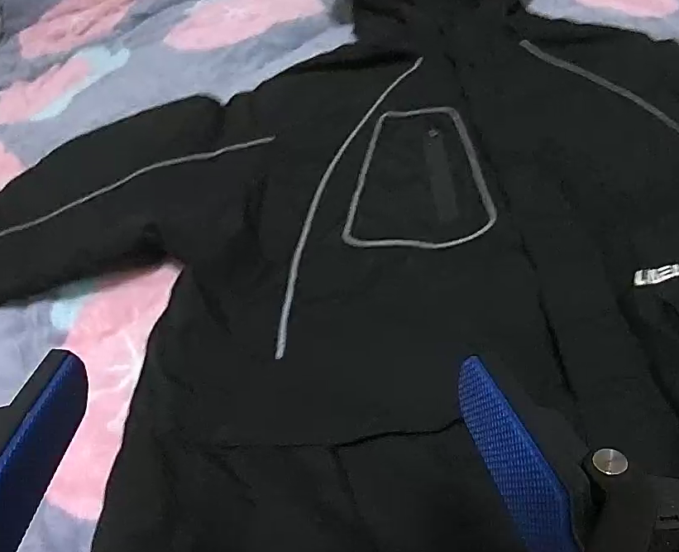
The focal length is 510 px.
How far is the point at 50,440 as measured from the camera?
85mm

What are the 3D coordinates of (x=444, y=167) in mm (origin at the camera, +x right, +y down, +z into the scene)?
(84, -83, 390)

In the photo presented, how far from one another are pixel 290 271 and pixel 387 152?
141mm

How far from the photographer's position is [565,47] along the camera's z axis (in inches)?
18.47

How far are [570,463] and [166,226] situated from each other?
33.8 cm

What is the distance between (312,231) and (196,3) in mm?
612

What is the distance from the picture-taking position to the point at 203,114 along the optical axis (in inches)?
19.24

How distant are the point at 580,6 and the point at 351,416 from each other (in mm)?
597

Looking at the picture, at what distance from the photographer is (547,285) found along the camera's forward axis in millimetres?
302

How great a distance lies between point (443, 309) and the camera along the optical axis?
1.005 ft

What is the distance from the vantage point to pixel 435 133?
419 mm

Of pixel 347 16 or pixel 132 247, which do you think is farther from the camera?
pixel 347 16

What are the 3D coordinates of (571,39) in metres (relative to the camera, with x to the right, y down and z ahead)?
(0.261, -0.244, 0.471)

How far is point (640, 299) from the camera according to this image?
27.6cm

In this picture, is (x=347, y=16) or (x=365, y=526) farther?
(x=347, y=16)

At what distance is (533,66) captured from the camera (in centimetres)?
45.6

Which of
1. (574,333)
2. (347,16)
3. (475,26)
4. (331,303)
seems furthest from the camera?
(347,16)

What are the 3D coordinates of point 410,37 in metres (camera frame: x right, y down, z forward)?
(0.083, -0.254, 0.508)

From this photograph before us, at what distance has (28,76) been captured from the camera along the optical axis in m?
0.73

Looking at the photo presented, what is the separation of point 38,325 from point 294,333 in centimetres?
22.5

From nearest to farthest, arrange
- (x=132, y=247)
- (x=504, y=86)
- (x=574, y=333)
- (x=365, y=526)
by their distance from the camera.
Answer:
(x=365, y=526)
(x=574, y=333)
(x=132, y=247)
(x=504, y=86)

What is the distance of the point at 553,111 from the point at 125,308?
15.60 inches

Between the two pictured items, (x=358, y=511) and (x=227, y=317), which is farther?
(x=227, y=317)
